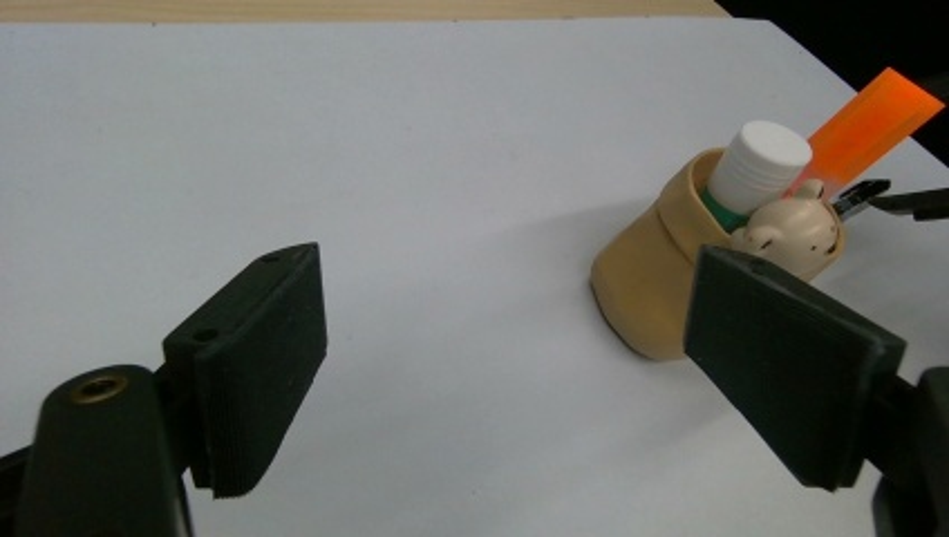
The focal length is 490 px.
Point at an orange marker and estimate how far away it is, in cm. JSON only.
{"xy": [891, 106], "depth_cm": 18.3}
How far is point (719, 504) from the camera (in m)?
0.20
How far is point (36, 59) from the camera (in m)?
0.24
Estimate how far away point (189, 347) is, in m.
0.07
